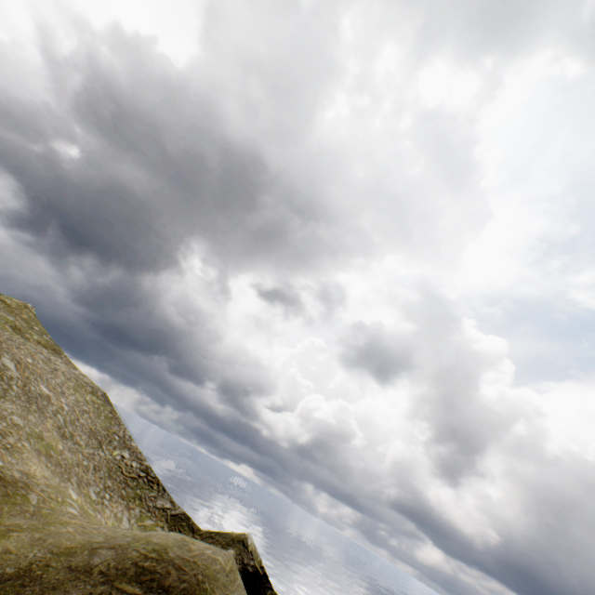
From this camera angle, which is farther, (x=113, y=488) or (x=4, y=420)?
(x=113, y=488)

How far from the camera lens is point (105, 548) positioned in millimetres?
14086

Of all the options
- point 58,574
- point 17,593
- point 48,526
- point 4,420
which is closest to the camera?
point 17,593

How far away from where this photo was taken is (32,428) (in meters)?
25.7

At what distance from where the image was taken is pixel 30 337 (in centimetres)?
4712

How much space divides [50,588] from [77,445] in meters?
24.9

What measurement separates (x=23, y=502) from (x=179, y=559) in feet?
32.6

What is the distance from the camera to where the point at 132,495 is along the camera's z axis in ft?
112

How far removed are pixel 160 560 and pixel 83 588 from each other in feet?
10.2

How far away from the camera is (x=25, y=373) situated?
100 ft

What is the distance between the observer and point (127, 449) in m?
39.2

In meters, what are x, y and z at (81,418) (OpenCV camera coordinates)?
(-25.91, 14.54, 35.66)

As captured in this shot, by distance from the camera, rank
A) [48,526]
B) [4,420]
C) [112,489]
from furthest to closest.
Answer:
[112,489] → [4,420] → [48,526]

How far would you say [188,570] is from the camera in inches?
549

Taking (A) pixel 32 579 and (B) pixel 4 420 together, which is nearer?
(A) pixel 32 579

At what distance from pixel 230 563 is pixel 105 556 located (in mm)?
6225

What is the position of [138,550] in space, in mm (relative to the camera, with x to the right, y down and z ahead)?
(-7662, 12175, 14297)

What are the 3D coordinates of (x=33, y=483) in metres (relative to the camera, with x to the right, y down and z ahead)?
(-16.81, 11.89, 18.97)

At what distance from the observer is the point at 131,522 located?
31.1 meters

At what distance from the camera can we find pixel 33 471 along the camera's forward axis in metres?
20.6

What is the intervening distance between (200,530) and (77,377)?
93.3 feet

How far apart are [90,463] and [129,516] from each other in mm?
6974

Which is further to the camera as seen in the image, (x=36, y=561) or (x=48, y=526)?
(x=48, y=526)
